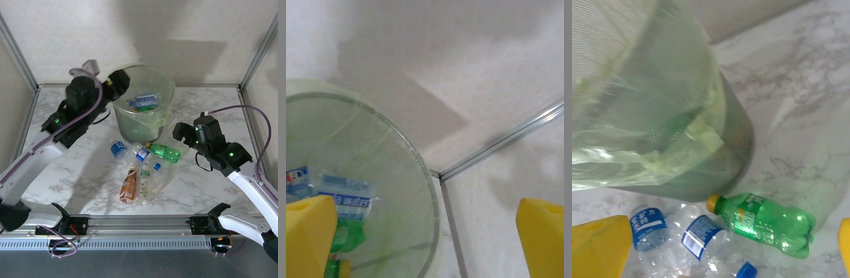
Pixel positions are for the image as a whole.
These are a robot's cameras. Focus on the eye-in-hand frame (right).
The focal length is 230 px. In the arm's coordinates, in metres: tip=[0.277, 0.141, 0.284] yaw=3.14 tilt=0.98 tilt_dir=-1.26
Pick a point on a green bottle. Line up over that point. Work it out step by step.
Green bottle: at (771, 223)
Where the gripper would land: (819, 249)
Error right in the image ≈ -0.047 m
Error up in the image ≈ 0.031 m
Image right, in the arm's axes = (cos(yaw), sin(yaw)) = (cos(3.14), sin(3.14)) = (-1.000, 0.002)
Image up, in the arm's axes = (-sin(yaw), cos(yaw)) = (-0.002, -1.000)
Move = error right × image right + error up × image up = -0.047 × (-1.000, 0.002) + 0.031 × (-0.002, -1.000) = (0.047, -0.031) m
New position = tip + move = (0.277, 0.141) + (0.047, -0.031) = (0.324, 0.110) m
Distance to move = √(0.047² + (-0.031)²) = 0.056 m
Lined up already (within 0.02 m)? 0.056 ≥ 0.02, so no
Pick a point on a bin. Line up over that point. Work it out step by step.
Bin: at (664, 133)
Where the gripper would land: (819, 249)
Error right in the image ≈ -0.091 m
Error up in the image ≈ 0.090 m
Image right, in the arm's axes = (cos(yaw), sin(yaw)) = (cos(3.14), sin(3.14)) = (-1.000, 0.002)
Image up, in the arm's axes = (-sin(yaw), cos(yaw)) = (-0.002, -1.000)
Move = error right × image right + error up × image up = -0.091 × (-1.000, 0.002) + 0.090 × (-0.002, -1.000) = (0.091, -0.090) m
New position = tip + move = (0.277, 0.141) + (0.091, -0.090) = (0.368, 0.051) m
Distance to move = √(0.091² + (-0.090)²) = 0.128 m
Lined up already (within 0.02 m)? 0.128 ≥ 0.02, so no
